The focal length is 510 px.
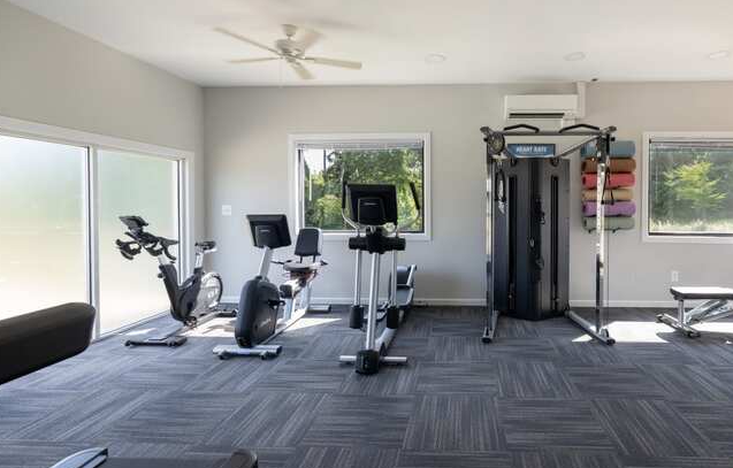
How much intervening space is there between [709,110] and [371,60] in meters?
3.97

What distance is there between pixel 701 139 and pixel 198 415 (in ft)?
19.9

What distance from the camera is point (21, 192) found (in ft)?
13.0

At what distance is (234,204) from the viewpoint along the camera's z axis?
21.1ft

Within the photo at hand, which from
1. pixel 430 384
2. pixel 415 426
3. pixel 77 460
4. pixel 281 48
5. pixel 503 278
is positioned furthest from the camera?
pixel 503 278

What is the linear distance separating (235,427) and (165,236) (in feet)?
11.6

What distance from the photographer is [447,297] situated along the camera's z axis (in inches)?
246

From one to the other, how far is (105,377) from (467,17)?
3.83 m

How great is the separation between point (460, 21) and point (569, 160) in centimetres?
254

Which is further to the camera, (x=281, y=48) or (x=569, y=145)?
(x=569, y=145)

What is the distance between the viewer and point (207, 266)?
6474 mm

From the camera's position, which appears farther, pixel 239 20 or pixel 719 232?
pixel 719 232

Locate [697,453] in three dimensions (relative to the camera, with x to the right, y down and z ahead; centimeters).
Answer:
(161, 107, 249)

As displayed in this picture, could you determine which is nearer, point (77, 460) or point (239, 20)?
point (77, 460)

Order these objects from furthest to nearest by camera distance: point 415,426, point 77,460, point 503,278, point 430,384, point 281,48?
point 503,278 > point 281,48 > point 430,384 > point 415,426 > point 77,460

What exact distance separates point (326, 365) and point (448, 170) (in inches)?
122

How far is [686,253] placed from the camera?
19.6ft

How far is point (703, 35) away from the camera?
4401 mm

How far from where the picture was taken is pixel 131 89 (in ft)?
16.7

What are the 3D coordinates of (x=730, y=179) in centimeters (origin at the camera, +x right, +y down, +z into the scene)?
(426, -63, 600)

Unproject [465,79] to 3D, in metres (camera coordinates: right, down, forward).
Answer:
(1.14, -1.78, 5.91)

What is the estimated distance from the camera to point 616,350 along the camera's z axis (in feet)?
14.0

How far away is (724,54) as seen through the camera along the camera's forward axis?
493 centimetres
